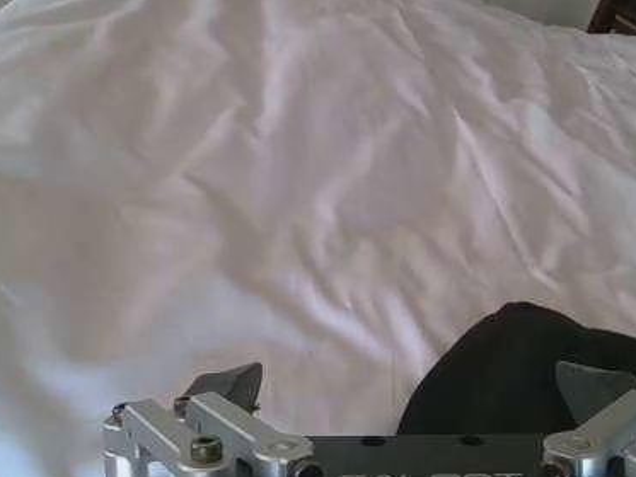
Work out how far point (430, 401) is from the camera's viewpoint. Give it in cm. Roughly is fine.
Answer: 33 centimetres
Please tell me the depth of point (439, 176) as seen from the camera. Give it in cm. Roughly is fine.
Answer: 60 centimetres
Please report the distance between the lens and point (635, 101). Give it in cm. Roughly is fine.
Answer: 109 centimetres
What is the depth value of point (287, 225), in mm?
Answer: 464 millimetres
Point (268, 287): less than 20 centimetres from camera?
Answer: nope
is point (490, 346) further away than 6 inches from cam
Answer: yep
